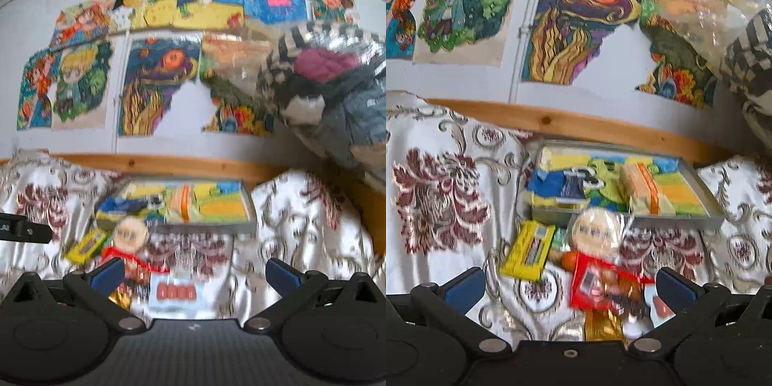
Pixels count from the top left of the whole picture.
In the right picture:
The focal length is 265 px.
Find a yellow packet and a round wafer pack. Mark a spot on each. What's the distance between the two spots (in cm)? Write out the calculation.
Yellow packet: pixel (529, 250), depth ≈ 35.7 cm
Round wafer pack: pixel (596, 228), depth ≈ 37.0 cm
Gap across the image ≈ 9.8 cm
Depth gap = 37.0 - 35.7 = 1.3 cm
Total distance = √(gap across the image² + depth gap²) = √(9.8² + 1.3²) = 9.9 cm
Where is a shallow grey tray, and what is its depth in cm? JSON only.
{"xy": [707, 222], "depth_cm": 42.3}
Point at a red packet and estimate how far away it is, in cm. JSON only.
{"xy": [603, 286], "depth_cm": 31.6}
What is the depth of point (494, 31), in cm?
53.1
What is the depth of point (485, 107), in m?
0.55
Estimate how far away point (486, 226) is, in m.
0.35
